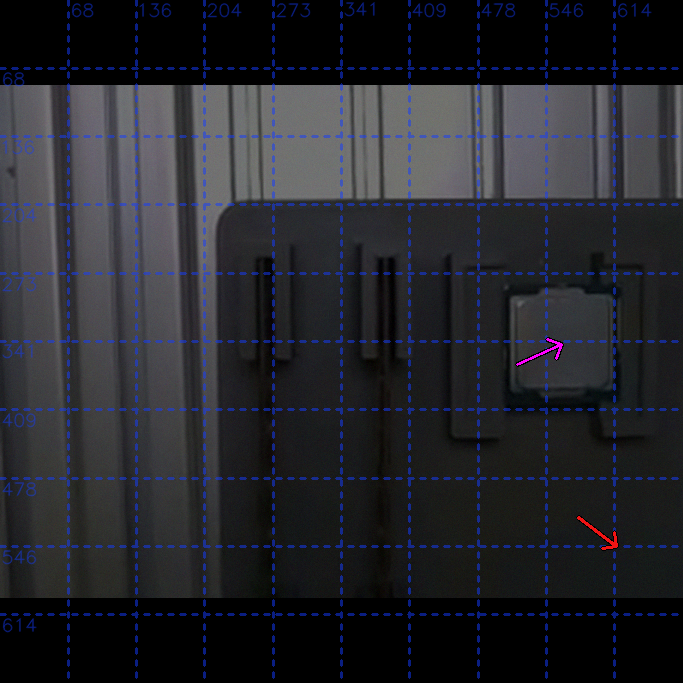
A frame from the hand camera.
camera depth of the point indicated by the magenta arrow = 27.6 centimeters
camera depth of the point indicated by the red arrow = 29.2 centimeters
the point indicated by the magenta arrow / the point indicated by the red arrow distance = 7.1 centimeters
